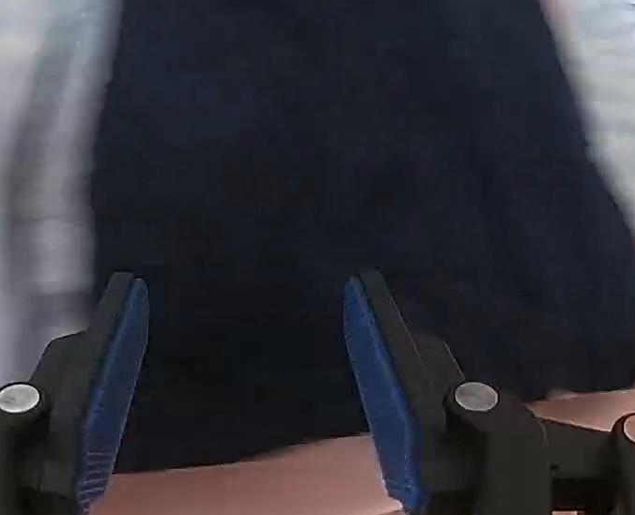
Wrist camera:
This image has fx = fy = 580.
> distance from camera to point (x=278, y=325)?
~175mm
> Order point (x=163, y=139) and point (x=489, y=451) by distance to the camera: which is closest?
point (x=489, y=451)
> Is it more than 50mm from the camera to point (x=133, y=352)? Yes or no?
yes
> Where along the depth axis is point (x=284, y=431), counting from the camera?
~169mm
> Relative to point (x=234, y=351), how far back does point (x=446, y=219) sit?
~60mm
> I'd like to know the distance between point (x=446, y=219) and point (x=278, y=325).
~89mm
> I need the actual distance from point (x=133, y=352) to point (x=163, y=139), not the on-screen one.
~96mm
